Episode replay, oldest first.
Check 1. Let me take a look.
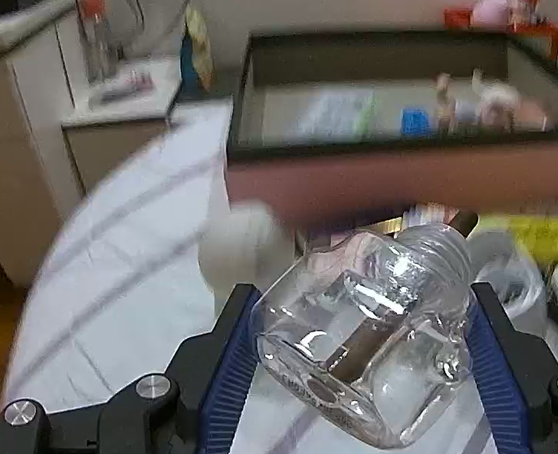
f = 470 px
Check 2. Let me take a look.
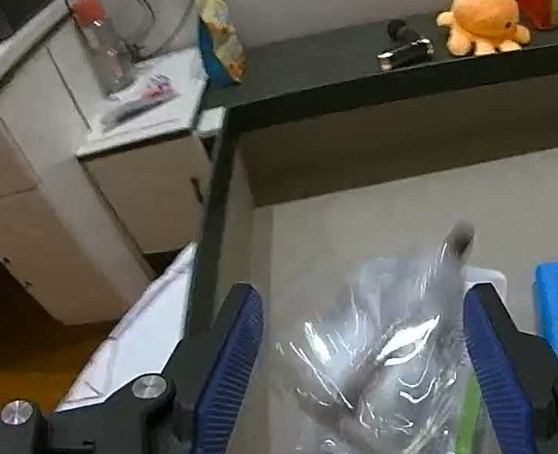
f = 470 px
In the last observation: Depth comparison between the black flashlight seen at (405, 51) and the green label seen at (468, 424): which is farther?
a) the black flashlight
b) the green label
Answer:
a
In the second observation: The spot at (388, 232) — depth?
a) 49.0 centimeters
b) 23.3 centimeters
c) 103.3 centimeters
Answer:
b
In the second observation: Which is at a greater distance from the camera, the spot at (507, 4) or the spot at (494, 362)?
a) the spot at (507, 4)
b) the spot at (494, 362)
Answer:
a
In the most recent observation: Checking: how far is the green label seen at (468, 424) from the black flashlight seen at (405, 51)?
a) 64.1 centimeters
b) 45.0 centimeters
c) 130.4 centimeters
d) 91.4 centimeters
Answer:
d
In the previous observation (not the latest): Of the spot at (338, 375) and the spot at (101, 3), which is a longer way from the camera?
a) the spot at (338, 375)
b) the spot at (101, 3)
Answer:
b
